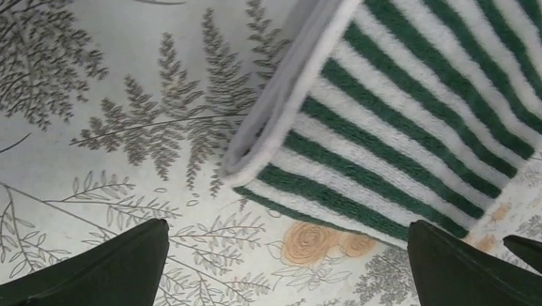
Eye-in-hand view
Question: So is the surface at x=183, y=76 further from the camera than 40 centimetres, would you say? Reply YES or NO.
Answer: NO

Question: Determine the distance from the surface at x=385, y=244 to the surface at x=92, y=154. Use cm.
Answer: The surface at x=92, y=154 lies at a distance from the surface at x=385, y=244 of about 19.5 centimetres.

Question: How far is the surface at x=183, y=76 from the surface at x=248, y=14, in cm?
Answer: The distance of the surface at x=183, y=76 from the surface at x=248, y=14 is about 3.5 centimetres.

Question: Need the farther of the surface at x=248, y=14 and the surface at x=344, y=189 from the camera.
Answer: Measured from the camera, the farther of the surface at x=248, y=14 and the surface at x=344, y=189 is the surface at x=344, y=189.

Question: camera distance: the surface at x=9, y=138 less than the surface at x=385, y=244? Reply YES or NO.
Answer: YES

Question: Camera-to-surface at x=92, y=154 range, in cm?
Answer: The distance from the camera to the surface at x=92, y=154 is 16.0 centimetres.

